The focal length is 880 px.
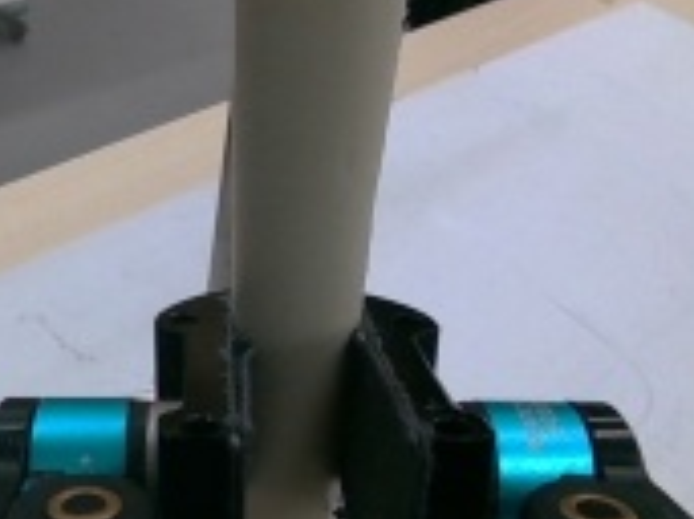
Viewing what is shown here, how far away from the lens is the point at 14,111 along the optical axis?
1.53 meters

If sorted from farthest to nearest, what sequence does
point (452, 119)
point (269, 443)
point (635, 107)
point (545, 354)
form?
point (635, 107)
point (452, 119)
point (545, 354)
point (269, 443)

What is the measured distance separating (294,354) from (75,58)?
171.0cm

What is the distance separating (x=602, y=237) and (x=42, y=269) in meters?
0.29

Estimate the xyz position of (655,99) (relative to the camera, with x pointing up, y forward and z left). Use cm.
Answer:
(10.1, 61.1, -19.2)

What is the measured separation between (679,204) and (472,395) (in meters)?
0.21

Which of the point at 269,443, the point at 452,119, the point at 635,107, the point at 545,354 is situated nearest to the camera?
the point at 269,443

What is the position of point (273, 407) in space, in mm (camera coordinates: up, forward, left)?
(-17, 102, 9)

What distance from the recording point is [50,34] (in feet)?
5.65

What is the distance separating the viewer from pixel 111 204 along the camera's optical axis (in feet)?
1.43

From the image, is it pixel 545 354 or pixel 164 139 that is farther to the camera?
pixel 164 139

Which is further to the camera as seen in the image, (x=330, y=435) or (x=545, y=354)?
(x=545, y=354)

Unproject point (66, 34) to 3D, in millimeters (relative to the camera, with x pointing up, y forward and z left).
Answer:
(451, 1732, 562)

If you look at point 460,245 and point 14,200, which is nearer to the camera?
point 14,200

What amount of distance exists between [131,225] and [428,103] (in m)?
0.22

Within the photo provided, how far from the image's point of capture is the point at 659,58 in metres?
0.66

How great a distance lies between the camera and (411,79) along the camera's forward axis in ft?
1.88

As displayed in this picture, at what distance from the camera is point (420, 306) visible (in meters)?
0.43

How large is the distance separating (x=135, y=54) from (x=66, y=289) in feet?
4.69

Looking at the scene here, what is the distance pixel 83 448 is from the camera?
80 mm

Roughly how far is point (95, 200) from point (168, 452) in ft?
1.25

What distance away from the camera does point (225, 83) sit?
5.613 ft

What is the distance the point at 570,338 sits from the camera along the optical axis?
43.1cm
